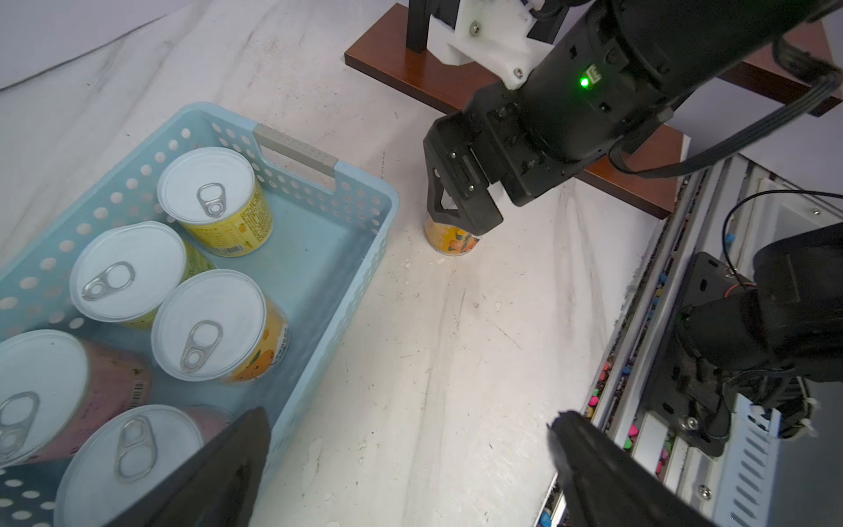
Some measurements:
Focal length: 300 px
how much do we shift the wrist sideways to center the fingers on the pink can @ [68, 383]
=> left 8.7in
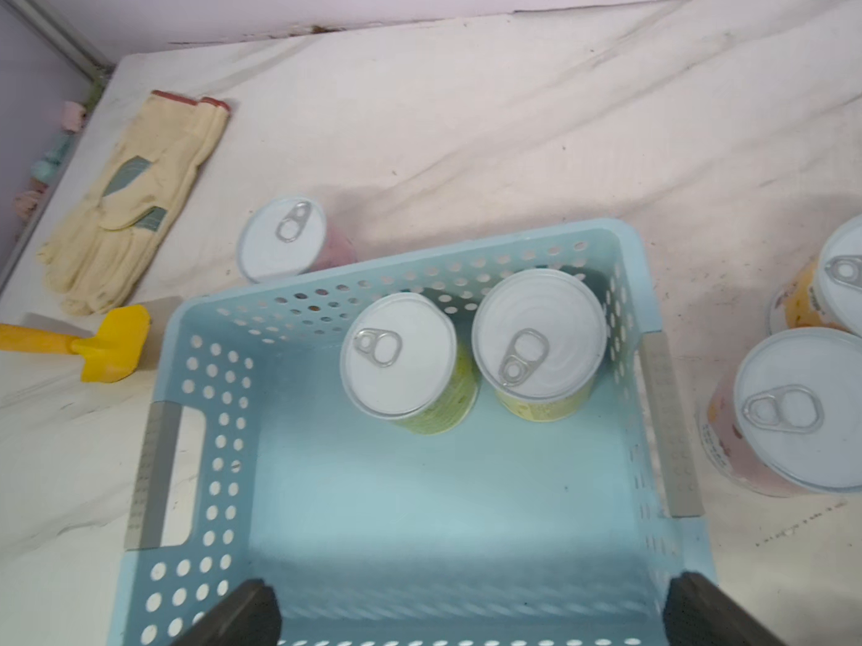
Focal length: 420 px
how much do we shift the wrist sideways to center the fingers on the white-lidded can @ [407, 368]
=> left 1.5in
